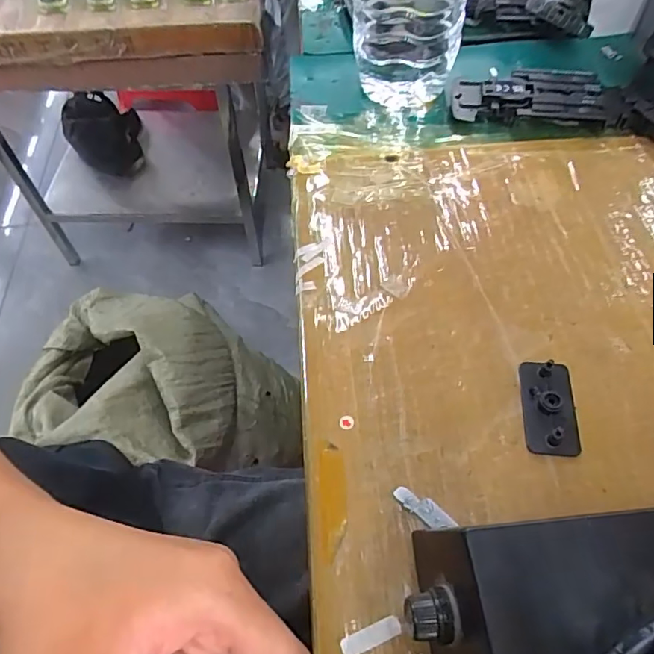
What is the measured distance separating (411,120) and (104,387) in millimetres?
560

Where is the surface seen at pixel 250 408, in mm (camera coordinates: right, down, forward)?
(-124, 132, 842)

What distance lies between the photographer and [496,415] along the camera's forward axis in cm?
21.5

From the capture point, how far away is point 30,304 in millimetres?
1343

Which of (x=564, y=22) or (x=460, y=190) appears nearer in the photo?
(x=460, y=190)

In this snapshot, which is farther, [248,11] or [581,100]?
[248,11]

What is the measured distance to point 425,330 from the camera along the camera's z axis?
0.240 metres

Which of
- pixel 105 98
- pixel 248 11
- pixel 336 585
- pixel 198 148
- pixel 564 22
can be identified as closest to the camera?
pixel 336 585

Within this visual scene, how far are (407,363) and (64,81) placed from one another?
896mm

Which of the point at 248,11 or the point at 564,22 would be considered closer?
the point at 564,22

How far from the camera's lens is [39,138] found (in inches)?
61.24

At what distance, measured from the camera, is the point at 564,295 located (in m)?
0.245

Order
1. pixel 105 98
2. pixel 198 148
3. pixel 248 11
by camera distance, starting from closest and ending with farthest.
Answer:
pixel 248 11 < pixel 105 98 < pixel 198 148

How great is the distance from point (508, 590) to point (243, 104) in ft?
4.757

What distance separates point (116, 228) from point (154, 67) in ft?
1.901

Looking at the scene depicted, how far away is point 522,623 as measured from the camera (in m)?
0.128

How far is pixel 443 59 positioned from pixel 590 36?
11.9 centimetres

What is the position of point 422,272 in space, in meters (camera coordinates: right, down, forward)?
(0.047, -0.027, 0.256)

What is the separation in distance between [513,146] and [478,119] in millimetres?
31

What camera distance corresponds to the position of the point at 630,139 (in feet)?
1.017

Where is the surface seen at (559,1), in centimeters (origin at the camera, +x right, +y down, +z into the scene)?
(15.9, -22.3, 35.7)

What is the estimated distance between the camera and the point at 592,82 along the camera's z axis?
32.2cm

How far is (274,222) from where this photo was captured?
1374mm
